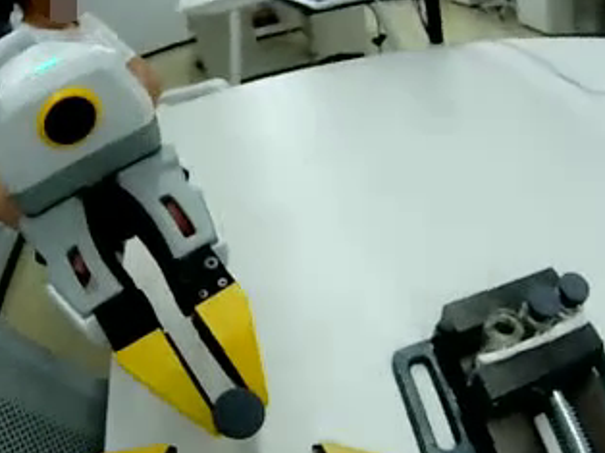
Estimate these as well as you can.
The range from the camera to the surface at (172,70) is 3.490 m.
The extra depth of the surface at (313,172) over the surface at (112,426) is 0.182 m.
Of the surface at (126,78) and the surface at (226,428), the one sitting further away is the surface at (126,78).
The actual distance between the surface at (532,401) and the surface at (172,70) is close to 3.886 m.
The depth offset of the surface at (49,425) relative to the surface at (532,401) is 0.035 m.
